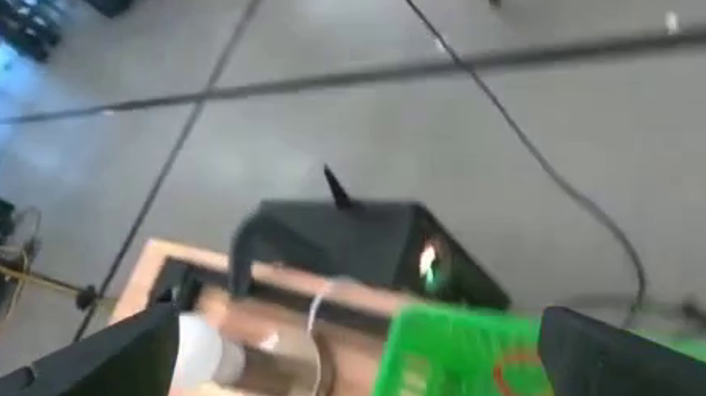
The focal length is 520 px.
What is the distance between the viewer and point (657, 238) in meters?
1.16

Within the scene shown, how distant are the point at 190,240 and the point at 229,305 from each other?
1767 millimetres

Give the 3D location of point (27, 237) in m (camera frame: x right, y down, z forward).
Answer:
(-2.295, 0.274, 3.490)

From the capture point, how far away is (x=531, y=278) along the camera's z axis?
127.0 centimetres

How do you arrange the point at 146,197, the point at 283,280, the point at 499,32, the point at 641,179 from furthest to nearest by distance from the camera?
1. the point at 146,197
2. the point at 499,32
3. the point at 641,179
4. the point at 283,280

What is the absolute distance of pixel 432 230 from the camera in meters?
1.01

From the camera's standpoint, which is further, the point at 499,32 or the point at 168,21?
the point at 168,21

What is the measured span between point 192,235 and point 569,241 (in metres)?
1.59

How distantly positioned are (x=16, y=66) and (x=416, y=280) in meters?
5.61

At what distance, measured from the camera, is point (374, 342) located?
0.45 metres

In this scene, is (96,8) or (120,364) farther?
(96,8)

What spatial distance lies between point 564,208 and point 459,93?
581 mm

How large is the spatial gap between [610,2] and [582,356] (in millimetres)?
1721

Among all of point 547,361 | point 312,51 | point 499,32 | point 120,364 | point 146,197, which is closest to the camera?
point 120,364

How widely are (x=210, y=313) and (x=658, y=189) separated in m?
1.06

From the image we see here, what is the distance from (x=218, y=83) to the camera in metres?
2.85

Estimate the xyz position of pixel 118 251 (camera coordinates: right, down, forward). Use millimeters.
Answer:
(-1216, 278, 2600)

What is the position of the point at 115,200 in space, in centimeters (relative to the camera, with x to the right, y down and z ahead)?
(-137.9, 1.5, 292.9)

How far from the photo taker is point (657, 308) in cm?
108.3

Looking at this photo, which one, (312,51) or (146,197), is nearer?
(312,51)

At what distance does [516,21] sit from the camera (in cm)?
174.1

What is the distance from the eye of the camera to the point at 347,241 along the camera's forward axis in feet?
3.35

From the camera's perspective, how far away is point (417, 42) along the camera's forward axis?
1999 mm
